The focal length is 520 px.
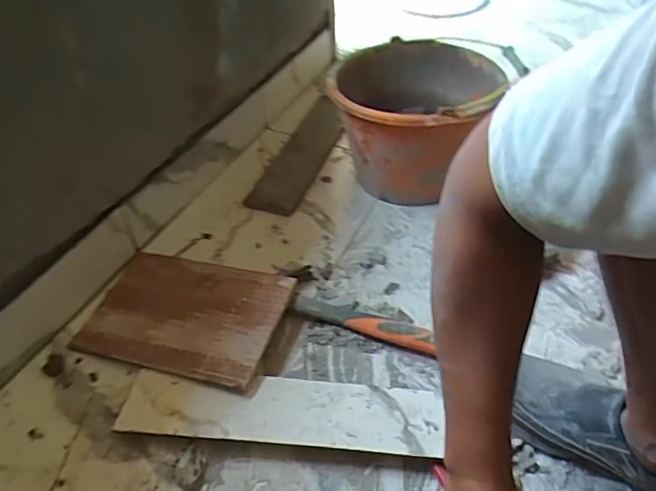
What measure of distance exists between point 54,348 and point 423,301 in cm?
52.6

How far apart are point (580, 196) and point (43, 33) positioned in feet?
2.073

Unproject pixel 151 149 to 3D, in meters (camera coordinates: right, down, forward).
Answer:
(-0.269, -0.147, 0.799)

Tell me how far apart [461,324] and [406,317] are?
1.155 feet

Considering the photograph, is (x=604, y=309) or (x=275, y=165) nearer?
(x=604, y=309)

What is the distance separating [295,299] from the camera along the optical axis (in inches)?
29.20

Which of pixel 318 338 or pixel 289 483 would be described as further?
pixel 318 338

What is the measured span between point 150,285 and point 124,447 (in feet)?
0.852

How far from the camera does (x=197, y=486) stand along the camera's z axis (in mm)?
584

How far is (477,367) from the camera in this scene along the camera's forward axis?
0.389m

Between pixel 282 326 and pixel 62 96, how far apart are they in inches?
16.39

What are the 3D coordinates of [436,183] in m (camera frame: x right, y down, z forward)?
(0.185, -0.106, 0.882)

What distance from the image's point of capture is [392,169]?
34.55 inches

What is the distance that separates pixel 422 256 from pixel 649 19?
0.622 meters

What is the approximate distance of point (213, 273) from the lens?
784 millimetres

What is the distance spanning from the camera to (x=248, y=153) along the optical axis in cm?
104.1

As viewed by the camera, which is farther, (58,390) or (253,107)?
(253,107)

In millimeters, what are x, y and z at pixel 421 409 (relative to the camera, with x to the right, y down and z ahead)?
(113, 198, 620)

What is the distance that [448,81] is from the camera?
0.942m

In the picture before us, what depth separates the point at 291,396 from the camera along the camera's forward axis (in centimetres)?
63.8

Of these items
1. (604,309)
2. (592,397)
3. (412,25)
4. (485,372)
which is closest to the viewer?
(485,372)

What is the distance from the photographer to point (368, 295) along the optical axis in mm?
774

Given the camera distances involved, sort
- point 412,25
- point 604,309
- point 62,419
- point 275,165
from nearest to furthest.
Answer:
point 62,419, point 604,309, point 275,165, point 412,25
